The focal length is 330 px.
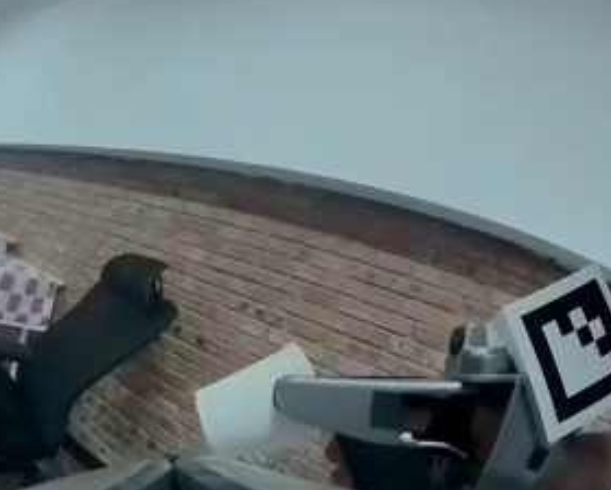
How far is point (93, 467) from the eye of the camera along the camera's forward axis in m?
1.002

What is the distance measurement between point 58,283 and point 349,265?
1.274 m

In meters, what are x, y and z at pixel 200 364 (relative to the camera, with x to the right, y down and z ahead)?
(-0.353, 0.425, 1.087)

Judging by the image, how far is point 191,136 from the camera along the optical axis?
118.9 cm

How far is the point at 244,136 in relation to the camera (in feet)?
3.765

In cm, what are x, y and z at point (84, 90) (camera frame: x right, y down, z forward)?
(-106.1, -86.6, 141.1)

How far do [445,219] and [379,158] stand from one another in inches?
11.02

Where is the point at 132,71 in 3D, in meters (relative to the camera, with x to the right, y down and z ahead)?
(-0.739, -0.863, 1.361)

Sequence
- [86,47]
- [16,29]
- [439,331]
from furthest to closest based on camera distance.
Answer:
[16,29] > [86,47] > [439,331]

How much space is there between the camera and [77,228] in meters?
1.352

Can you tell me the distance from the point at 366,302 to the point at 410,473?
0.910m

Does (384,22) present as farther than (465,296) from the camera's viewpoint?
Yes

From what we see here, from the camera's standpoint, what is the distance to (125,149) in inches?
48.97

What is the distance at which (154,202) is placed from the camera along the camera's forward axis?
4.277 ft

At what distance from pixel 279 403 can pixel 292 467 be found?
38.48 inches

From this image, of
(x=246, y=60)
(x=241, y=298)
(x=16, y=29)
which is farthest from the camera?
(x=16, y=29)

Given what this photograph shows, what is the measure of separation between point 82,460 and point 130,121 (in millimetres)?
1557

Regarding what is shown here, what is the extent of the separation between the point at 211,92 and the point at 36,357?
118.7 cm

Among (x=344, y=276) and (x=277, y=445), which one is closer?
(x=277, y=445)

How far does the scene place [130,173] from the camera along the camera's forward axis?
4.497 ft

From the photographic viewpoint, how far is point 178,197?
1285 mm

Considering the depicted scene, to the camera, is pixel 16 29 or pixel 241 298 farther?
pixel 16 29

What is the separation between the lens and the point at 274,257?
1.157 meters
